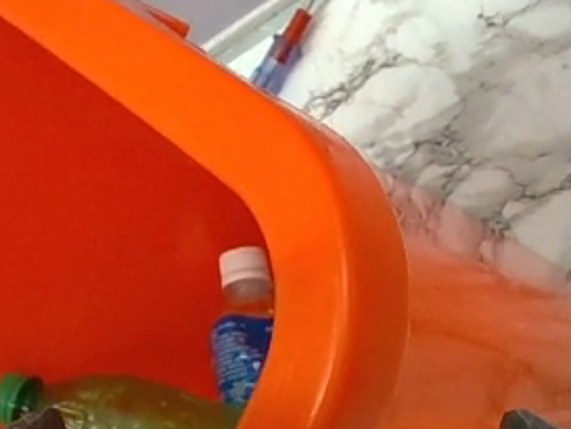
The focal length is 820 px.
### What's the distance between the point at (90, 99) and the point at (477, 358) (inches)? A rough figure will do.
Approx. 10 inches.

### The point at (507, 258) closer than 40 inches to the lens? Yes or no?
Yes.

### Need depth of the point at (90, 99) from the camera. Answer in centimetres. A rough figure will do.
Approx. 41 centimetres.

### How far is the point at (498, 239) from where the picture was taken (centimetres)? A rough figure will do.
Approx. 52 centimetres.

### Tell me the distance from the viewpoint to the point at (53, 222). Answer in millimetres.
Approx. 435 millimetres.

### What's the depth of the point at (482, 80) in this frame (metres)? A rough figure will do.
Approx. 0.55 metres.

